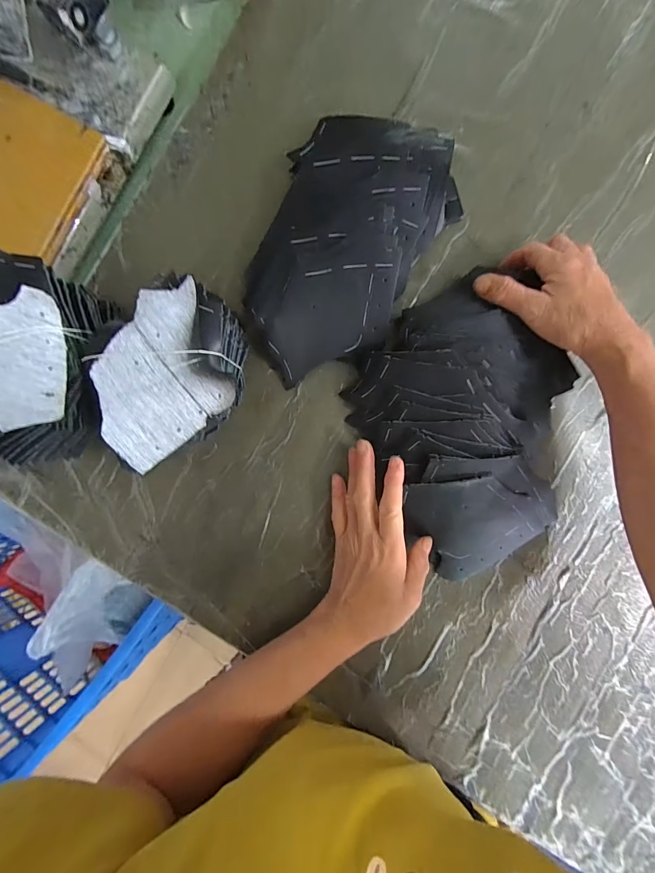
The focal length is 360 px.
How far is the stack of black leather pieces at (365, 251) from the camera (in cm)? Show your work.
Opposite edges: (449, 137), (286, 387)
Actual size ≈ 27.6 cm
Apparent size = √((449 - 286)² + (387 - 137)²) = 298 px
Depth = focal length · actual size / apparent size = 360 · 27.6 / 298 = 33.3 cm
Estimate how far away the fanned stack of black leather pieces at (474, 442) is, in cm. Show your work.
Opposite edges: (403, 310), (537, 537)
Actual size ≈ 23.8 cm
Apparent size = √((537 - 403)² + (537 - 310)²) = 264 px
Depth = focal length · actual size / apparent size = 360 · 23.8 / 264 = 32.5 cm
